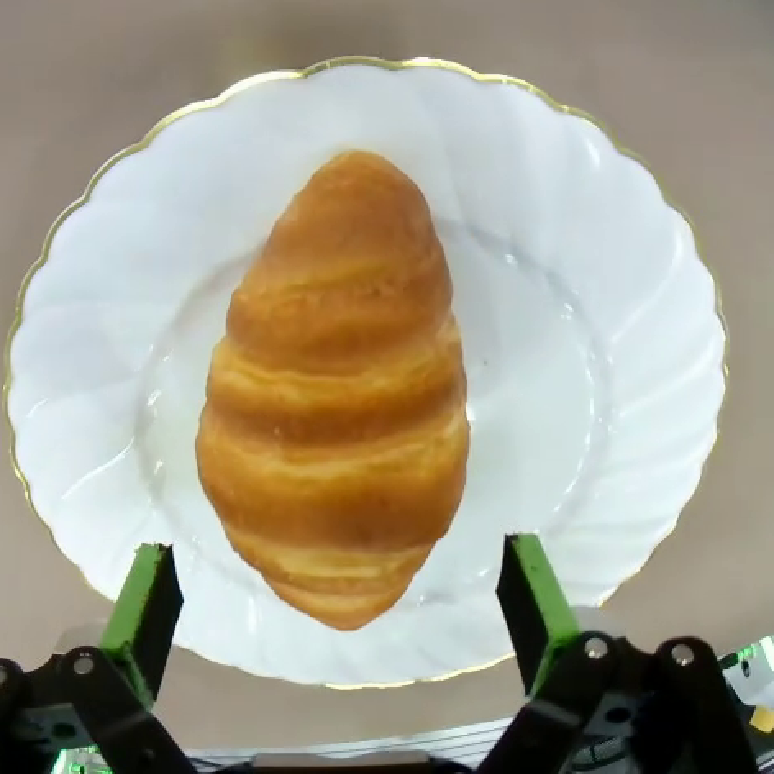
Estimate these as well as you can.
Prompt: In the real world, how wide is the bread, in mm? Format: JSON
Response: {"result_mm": 61}

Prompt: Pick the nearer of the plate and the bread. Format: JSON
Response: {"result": "bread"}

